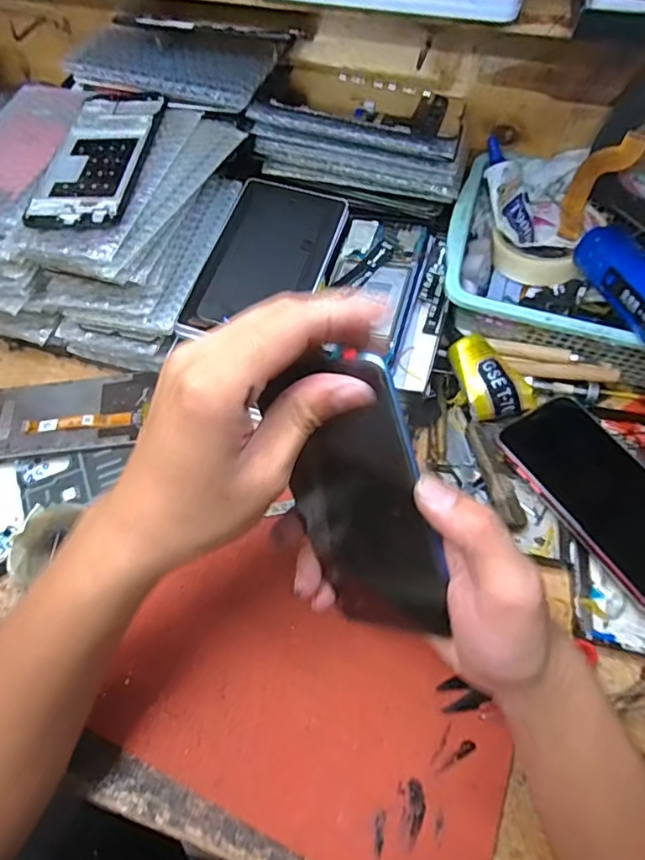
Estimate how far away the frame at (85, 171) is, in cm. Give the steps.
Edges: (24, 223), (164, 102)
Physical span ≈ 14.0 cm
Span in the image = √((164 - 24)² + (223 - 102)²) = 185 px
Focal length ≈ 530 px
Depth = focal length × physical span / span in the image = 530 × 14.0 / 185 = 40.1 cm
